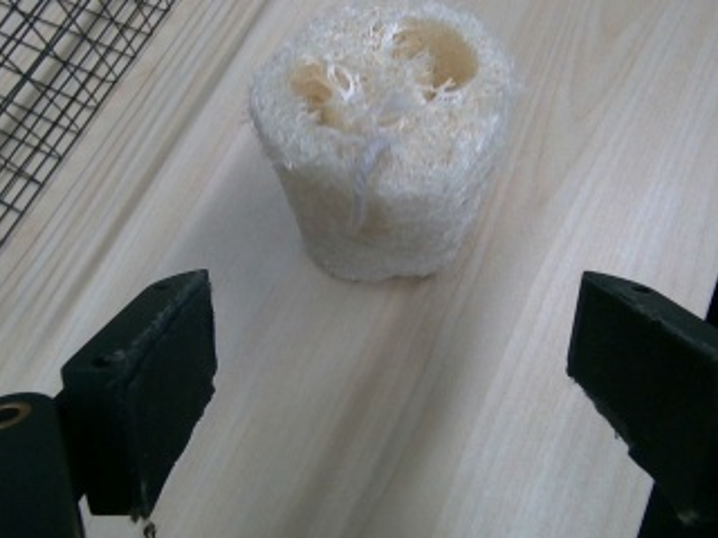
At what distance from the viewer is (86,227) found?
0.605ft

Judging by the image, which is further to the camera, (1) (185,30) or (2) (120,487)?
(1) (185,30)

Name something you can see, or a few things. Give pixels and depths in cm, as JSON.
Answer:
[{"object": "loofah", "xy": [384, 135], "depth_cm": 10.3}]

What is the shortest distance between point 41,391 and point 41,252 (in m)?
0.05

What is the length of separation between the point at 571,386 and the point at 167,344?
5.57 inches

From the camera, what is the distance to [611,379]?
0.09m

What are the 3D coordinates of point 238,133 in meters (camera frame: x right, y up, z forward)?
(-0.048, 0.054, 0.194)

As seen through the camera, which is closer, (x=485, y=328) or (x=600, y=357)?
(x=600, y=357)

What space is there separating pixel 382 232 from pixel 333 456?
0.09 m

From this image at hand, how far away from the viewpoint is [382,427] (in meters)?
0.17

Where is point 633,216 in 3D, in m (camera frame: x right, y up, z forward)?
(0.103, 0.020, 0.184)

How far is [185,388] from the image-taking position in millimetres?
83

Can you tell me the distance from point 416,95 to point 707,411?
8.1 centimetres

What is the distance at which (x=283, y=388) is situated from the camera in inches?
6.64

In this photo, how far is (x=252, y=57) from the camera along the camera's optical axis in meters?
0.20

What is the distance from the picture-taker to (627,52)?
0.20 meters

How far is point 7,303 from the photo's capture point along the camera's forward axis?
0.580 feet

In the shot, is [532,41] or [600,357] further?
[532,41]
